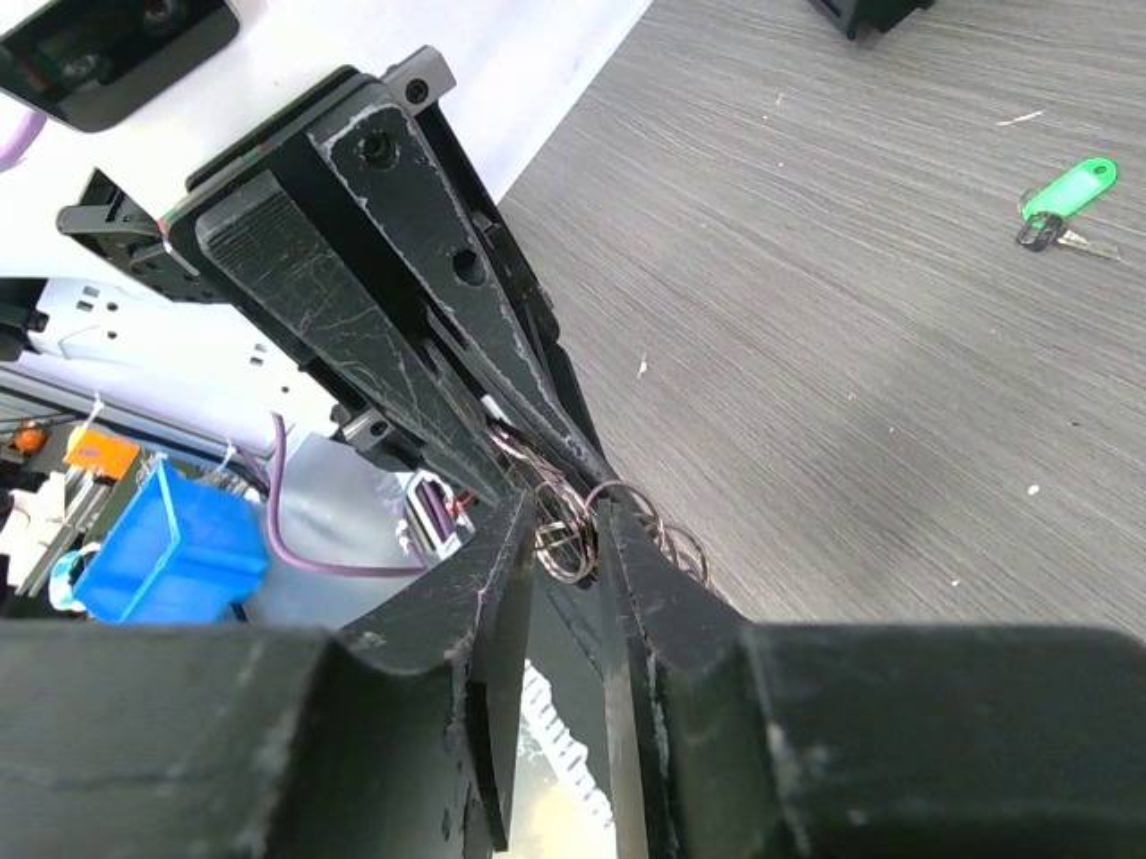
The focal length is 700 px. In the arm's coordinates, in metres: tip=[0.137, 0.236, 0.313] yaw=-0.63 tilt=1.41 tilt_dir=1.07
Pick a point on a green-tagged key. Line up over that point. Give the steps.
Green-tagged key: pixel (1096, 174)
Where the gripper would land: (927, 680)
Gap right in the picture ≈ 0.148 m
Gap up in the picture ≈ 0.255 m
Picture right, in the arm's axes = (cos(yaw), sin(yaw)) = (cos(-0.63), sin(-0.63)) = (0.808, -0.589)
Picture up, in the arm's axes = (-sin(yaw), cos(yaw)) = (0.589, 0.808)
Move = gap right × picture right + gap up × picture up = 0.148 × (0.808, -0.589) + 0.255 × (0.589, 0.808) = (0.270, 0.119) m
New position = tip + move = (0.137, 0.236) + (0.270, 0.119) = (0.407, 0.355) m
Length of the move = √(0.270² + 0.119²) = 0.295 m
Lined up to begin with (within 0.02 m)? 0.295 ≥ 0.02, so no
